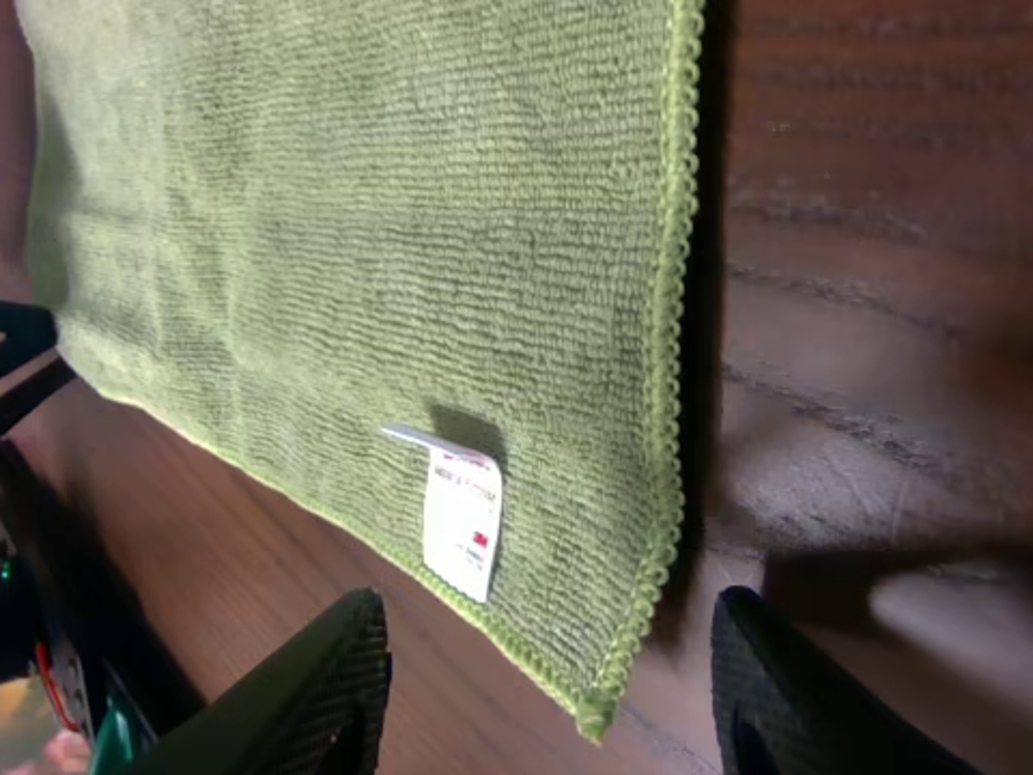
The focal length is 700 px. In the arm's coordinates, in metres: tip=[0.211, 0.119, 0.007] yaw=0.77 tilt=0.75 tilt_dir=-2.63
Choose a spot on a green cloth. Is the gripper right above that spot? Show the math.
Green cloth: pixel (360, 216)
Where the gripper would land: (618, 589)
Error right in the image ~ -0.071 m
Error up in the image ~ 0.055 m
Image right, in the arm's axes = (cos(yaw), sin(yaw)) = (cos(0.77), sin(0.77)) = (0.718, 0.696)
Image up, in the arm's axes = (-sin(yaw), cos(yaw)) = (-0.696, 0.718)
Move = error right * image right + error up * image up = -0.071 * (0.718, 0.696) + 0.055 * (-0.696, 0.718) = (-0.089, -0.010) m
Goal = tip + move = (0.211, 0.119) + (-0.089, -0.010) = (0.122, 0.109) m
Distance to move = sqrt((-0.089)**2 + (-0.010)**2) = 0.090 m
Lined up (within 0.02 m)? 0.090 >= 0.02, so no
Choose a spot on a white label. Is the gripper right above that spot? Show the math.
White label: pixel (459, 491)
Where the gripper would land: (618, 589)
Error right in the image ~ -0.038 m
Error up in the image ~ 0.004 m
Image right, in the arm's axes = (cos(yaw), sin(yaw)) = (cos(0.77), sin(0.77)) = (0.718, 0.696)
Image up, in the arm's axes = (-sin(yaw), cos(yaw)) = (-0.696, 0.718)
Move = error right * image right + error up * image up = -0.038 * (0.718, 0.696) + 0.004 * (-0.696, 0.718) = (-0.030, -0.024) m
Goal = tip + move = (0.211, 0.119) + (-0.030, -0.024) = (0.181, 0.095) m
Distance to move = sqrt((-0.030)**2 + (-0.024)**2) = 0.038 m
Lined up (within 0.02 m)? 0.038 >= 0.02, so no
